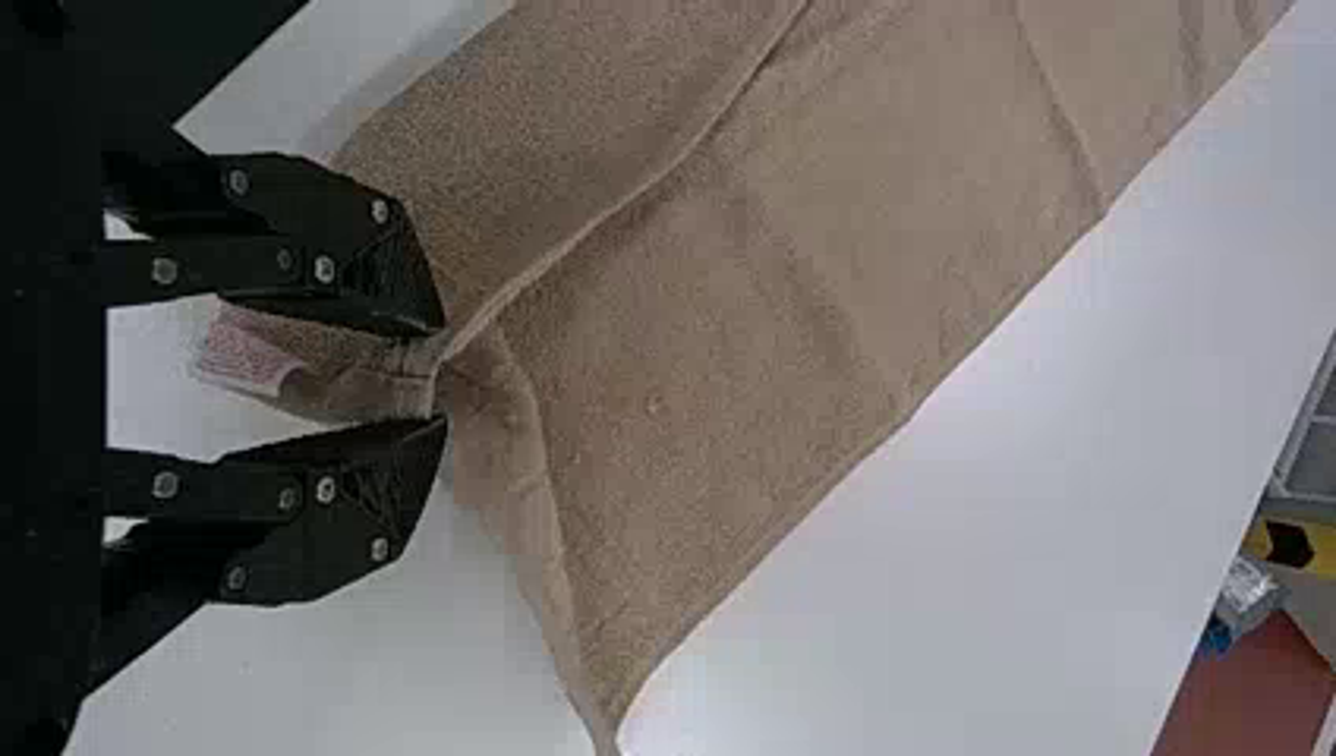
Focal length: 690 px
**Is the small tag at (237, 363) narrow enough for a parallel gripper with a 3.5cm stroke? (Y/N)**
Y

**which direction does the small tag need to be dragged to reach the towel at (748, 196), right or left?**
right

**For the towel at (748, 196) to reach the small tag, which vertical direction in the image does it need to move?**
down

